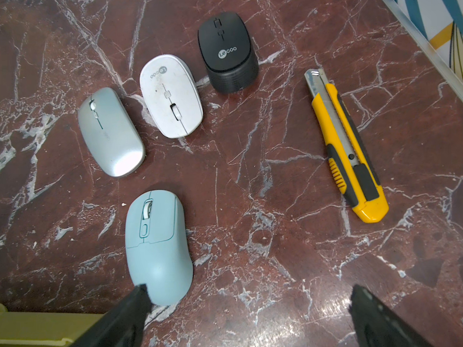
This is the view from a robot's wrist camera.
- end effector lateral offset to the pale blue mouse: left 8.7 centimetres
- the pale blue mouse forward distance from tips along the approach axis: 8.5 centimetres
